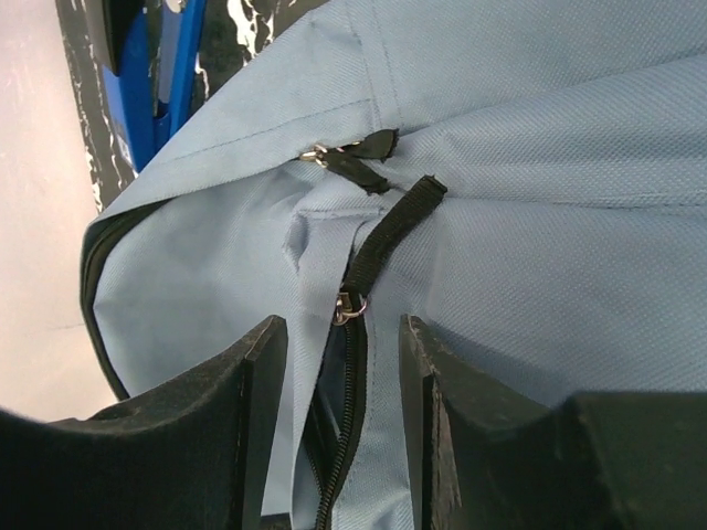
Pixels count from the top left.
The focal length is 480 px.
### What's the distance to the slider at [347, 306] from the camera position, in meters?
about 0.163 m

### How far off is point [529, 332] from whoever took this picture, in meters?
about 0.123 m

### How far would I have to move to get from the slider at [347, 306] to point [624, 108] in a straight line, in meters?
about 0.098 m

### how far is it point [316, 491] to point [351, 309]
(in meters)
about 0.077 m

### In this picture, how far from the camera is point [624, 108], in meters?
about 0.111 m

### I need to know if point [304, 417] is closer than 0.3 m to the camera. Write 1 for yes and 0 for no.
1

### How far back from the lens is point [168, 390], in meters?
about 0.087 m

